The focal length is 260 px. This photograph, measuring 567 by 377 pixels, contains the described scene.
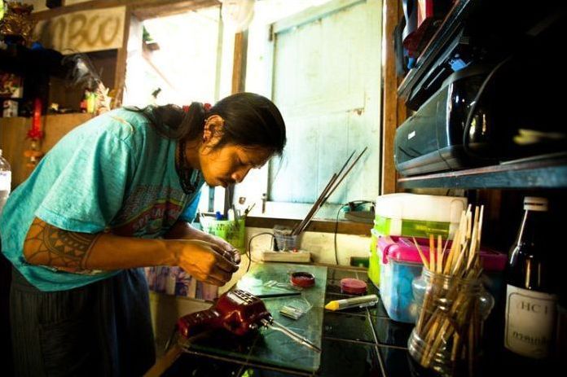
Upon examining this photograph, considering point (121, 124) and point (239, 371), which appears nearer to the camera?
point (239, 371)

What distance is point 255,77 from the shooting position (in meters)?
1.99

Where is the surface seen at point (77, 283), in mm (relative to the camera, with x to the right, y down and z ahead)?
(-727, 337, 929)

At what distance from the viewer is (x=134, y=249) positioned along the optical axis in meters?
0.73

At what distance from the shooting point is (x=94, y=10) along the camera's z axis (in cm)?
221

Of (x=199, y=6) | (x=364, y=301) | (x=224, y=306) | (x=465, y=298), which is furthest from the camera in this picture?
(x=199, y=6)

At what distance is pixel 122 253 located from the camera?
28.3 inches

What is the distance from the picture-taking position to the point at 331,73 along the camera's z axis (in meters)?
1.87

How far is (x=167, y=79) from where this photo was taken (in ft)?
9.45

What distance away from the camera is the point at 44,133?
6.95ft

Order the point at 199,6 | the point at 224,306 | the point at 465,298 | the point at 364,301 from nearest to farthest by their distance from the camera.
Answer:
the point at 465,298 → the point at 224,306 → the point at 364,301 → the point at 199,6

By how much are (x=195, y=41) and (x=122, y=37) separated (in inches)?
22.0

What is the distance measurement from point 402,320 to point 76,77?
2.71 m

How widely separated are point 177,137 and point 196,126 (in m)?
0.08

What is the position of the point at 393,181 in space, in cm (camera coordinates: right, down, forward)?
(63, -4, 152)

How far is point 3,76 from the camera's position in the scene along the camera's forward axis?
224cm

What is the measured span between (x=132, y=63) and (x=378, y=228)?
227 cm

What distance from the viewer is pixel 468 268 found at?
59 centimetres

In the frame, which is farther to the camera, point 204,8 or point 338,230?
point 204,8

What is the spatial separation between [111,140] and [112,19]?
2.09 m

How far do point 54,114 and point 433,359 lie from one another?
2.85 metres

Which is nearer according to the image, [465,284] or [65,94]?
[465,284]

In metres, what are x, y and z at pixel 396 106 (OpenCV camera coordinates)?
(0.66, -0.48, 1.54)
